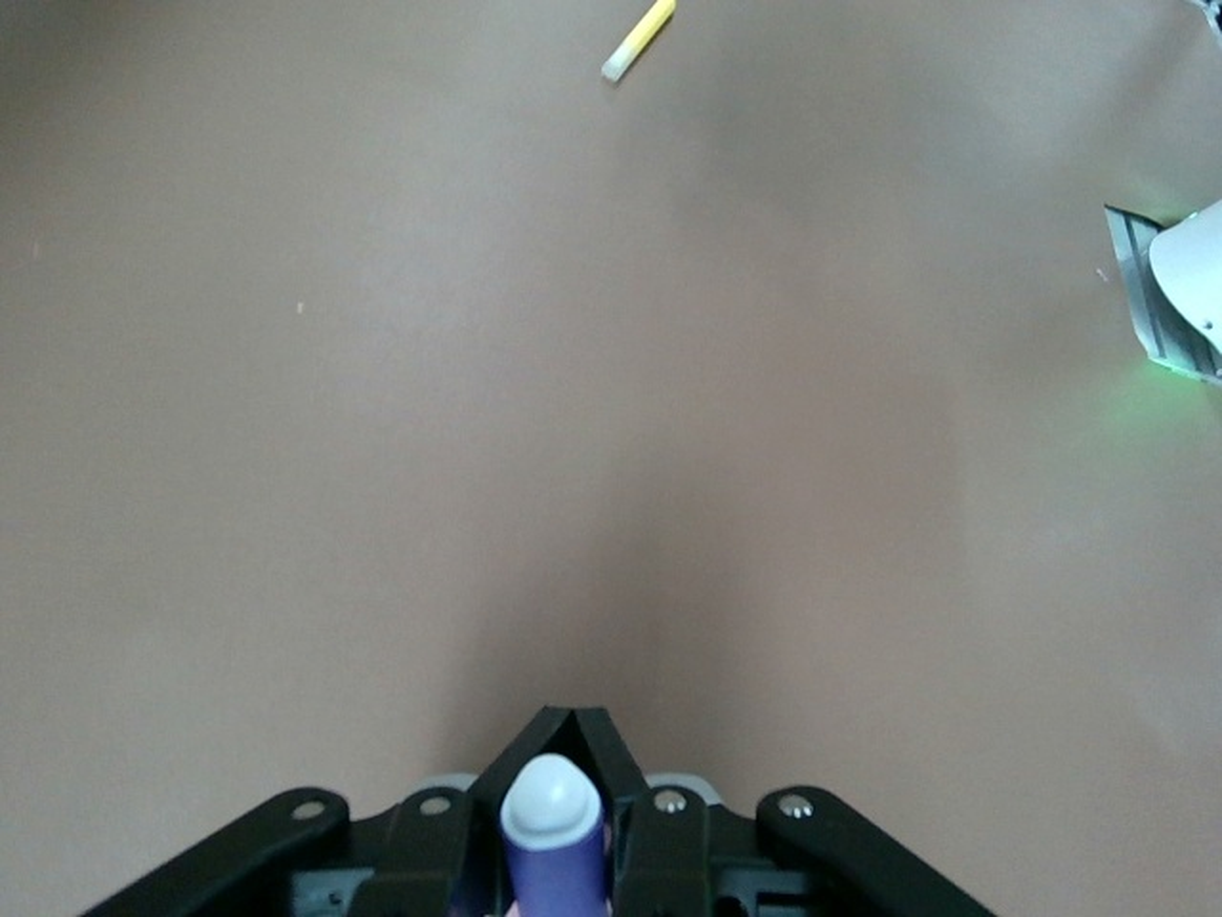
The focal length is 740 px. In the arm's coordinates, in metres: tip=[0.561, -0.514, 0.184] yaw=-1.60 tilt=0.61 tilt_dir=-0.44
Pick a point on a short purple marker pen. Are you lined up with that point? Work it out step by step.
Short purple marker pen: pixel (552, 841)
Going straight down, the gripper lands at: (484, 792)
Error right in the picture ≈ -0.012 m (measured in the arm's xy plane; from this camera angle, the point appears right of the landing spot)
Error up in the picture ≈ -0.019 m
Picture right, in the arm's axes = (cos(yaw), sin(yaw)) = (cos(-1.60), sin(-1.60)) = (-0.029, -1.000)
Picture up, in the arm's axes = (-sin(yaw), cos(yaw)) = (1.000, -0.029)
Move = error right × picture right + error up × picture up = -0.012 × (-0.029, -1.000) + (-0.019) × (1.000, -0.029) = (-0.019, 0.013) m
Target = tip + move = (0.561, -0.514) + (-0.019, 0.013) = (0.542, -0.501) m
Distance to move = √((-0.019)² + 0.013²) = 0.023 m
Lined up (within 0.02 m)? 0.023 ≥ 0.02, so no
